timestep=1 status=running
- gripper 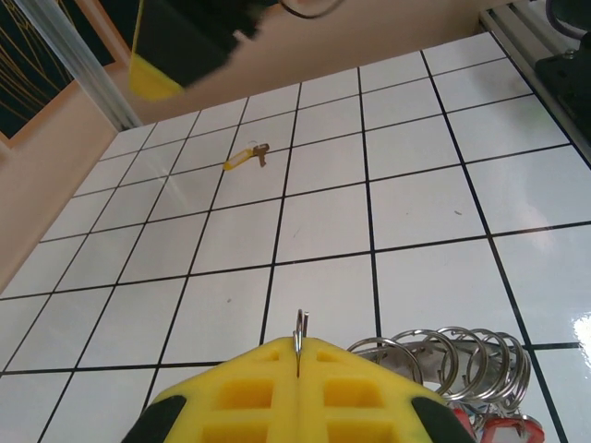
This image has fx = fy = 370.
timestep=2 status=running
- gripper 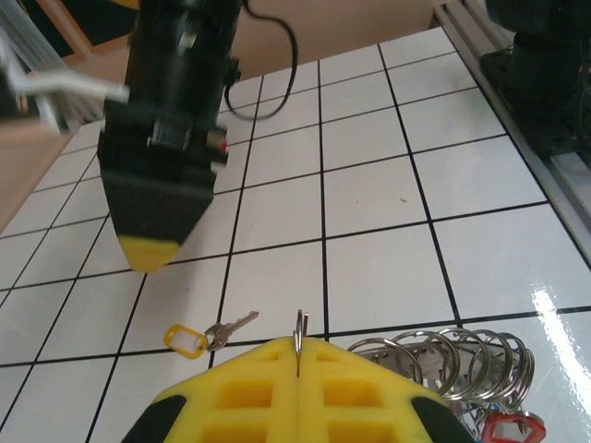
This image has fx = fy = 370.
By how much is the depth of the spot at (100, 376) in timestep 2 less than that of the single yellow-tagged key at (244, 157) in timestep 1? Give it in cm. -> 19.2
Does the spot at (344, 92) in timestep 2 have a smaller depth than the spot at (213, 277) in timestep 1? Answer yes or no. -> No
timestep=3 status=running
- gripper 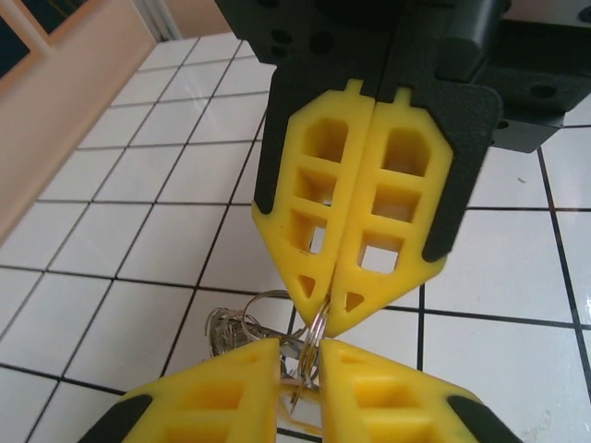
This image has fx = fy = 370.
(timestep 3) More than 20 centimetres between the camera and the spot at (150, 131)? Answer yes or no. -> Yes
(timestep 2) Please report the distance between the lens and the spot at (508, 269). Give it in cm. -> 28.3
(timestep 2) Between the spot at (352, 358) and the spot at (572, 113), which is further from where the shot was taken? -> spot at (572, 113)
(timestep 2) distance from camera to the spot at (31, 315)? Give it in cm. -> 41.0
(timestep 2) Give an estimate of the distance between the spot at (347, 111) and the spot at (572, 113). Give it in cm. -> 24.7
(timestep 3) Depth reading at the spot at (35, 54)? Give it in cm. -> 52.9
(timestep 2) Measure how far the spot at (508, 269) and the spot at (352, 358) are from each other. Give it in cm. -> 25.6
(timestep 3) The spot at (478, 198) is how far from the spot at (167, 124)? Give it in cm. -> 41.9
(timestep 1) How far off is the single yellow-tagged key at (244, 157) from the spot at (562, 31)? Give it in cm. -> 38.0
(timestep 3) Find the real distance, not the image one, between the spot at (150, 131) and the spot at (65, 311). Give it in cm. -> 27.3
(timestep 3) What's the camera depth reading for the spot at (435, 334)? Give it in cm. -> 26.4
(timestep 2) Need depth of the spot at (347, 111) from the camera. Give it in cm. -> 49.1
